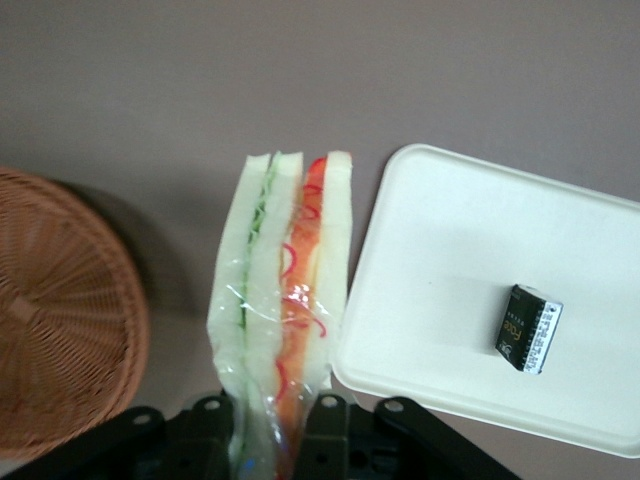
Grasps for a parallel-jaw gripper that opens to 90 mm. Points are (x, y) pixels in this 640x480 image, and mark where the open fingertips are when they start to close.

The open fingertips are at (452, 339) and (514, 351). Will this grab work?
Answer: No

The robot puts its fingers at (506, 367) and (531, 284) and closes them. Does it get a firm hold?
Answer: Yes

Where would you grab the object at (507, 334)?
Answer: [[497, 325], [558, 330]]

